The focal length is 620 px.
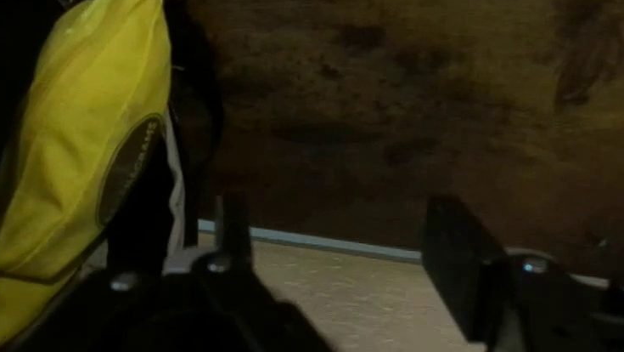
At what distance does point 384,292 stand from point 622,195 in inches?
5.05

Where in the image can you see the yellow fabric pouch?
[65, 139]

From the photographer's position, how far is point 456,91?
0.32 m

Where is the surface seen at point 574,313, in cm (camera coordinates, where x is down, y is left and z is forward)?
(2.2, -4.2, 10.8)

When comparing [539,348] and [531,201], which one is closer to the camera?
[539,348]

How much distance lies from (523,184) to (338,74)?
0.366 ft

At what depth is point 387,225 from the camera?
35.2cm

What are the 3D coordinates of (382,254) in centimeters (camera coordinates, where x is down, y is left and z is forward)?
(4.5, -3.9, 36.1)

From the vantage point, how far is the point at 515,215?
13.61 inches

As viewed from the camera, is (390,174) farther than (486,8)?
Yes

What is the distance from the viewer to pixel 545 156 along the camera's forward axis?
1.089 ft

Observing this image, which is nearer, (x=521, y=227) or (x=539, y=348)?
(x=539, y=348)

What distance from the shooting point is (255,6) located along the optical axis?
0.31m

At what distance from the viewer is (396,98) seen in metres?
0.32

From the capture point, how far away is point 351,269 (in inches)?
14.48

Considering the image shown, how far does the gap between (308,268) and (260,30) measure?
138 millimetres

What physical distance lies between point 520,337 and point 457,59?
0.23m

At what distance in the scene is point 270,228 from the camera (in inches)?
14.02
